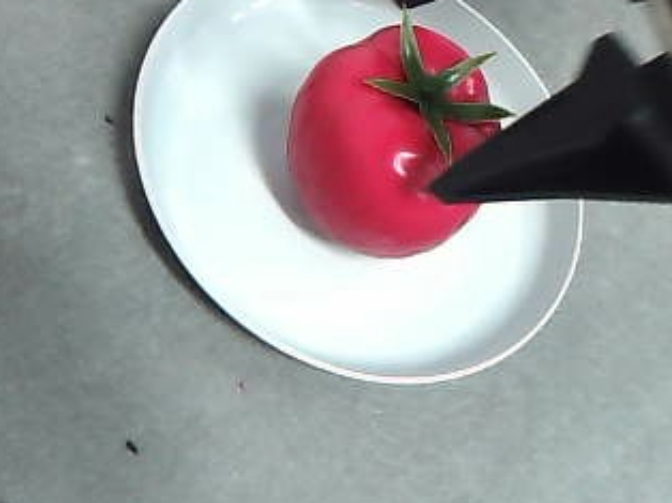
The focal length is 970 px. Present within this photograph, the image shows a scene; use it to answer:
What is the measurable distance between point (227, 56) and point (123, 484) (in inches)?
6.81

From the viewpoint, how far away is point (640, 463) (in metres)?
0.39

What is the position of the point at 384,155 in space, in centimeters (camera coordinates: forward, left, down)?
(33.3, -1.7, -3.3)

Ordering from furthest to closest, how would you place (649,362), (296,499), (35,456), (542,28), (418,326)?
(542,28) > (649,362) > (418,326) > (296,499) > (35,456)

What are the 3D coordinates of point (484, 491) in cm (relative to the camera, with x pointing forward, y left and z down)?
(36.0, -5.6, 9.0)

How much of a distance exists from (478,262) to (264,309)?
96 mm

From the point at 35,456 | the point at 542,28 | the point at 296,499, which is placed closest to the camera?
the point at 35,456

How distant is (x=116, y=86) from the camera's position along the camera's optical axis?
37.5 cm

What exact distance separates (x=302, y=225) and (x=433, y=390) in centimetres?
8.1

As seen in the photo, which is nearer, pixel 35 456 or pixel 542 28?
pixel 35 456

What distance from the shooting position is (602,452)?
0.39 meters

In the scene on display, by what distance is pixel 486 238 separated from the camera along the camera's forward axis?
40.3cm

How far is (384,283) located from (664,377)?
0.13 metres

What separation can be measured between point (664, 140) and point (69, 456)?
20.6 centimetres

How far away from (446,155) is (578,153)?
8.9 centimetres

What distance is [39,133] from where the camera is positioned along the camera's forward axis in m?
0.36

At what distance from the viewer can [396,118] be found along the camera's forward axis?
33.6 cm

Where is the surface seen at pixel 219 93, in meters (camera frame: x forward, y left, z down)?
(0.385, 0.045, -0.062)

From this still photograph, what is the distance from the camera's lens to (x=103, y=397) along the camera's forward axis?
32.6 cm

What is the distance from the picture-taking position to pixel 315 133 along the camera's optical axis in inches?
13.35

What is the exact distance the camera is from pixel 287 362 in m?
0.35

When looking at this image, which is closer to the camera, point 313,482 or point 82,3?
point 313,482
